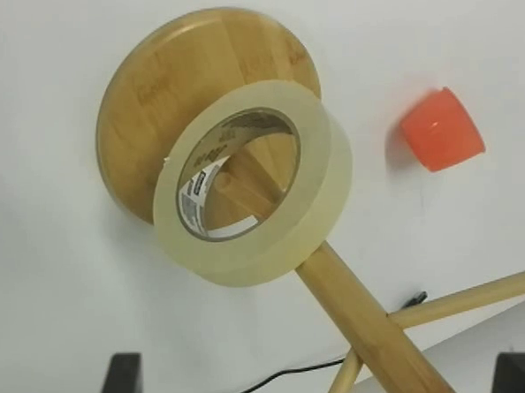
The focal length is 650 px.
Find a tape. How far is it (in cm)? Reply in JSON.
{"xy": [270, 107], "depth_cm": 34.5}
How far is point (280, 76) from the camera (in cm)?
43.6
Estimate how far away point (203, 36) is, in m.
0.401
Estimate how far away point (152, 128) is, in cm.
42.8
